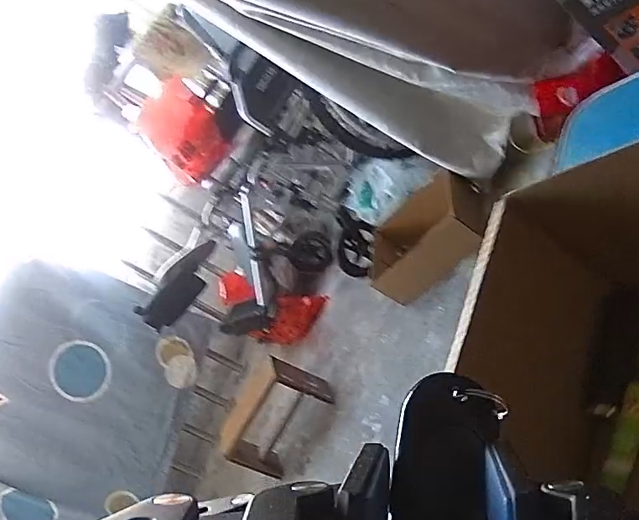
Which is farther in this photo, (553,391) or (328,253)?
(328,253)

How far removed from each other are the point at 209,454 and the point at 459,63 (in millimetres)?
1728

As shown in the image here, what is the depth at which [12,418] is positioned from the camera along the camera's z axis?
204.6 centimetres

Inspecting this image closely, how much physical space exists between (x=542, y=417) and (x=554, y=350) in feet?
0.130

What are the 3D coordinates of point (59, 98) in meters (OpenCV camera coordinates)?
(-1.012, -0.621, 2.218)

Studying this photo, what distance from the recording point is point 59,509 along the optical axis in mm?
2042

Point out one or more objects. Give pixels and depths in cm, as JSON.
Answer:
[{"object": "black fob", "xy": [436, 432], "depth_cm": 14.0}]

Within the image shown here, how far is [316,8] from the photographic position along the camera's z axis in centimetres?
122.4

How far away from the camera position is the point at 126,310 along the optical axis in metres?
2.310

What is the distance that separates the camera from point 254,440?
181.8 cm

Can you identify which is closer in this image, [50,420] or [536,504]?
[536,504]

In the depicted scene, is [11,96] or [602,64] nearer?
[602,64]

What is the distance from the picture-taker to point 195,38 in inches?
90.43

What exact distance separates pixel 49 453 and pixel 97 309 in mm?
560

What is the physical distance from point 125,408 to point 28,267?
25.04 inches

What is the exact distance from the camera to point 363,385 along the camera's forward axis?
5.286ft

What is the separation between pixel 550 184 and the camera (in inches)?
12.38

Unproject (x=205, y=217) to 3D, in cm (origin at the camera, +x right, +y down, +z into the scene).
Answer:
(-39.0, -14.7, 213.2)
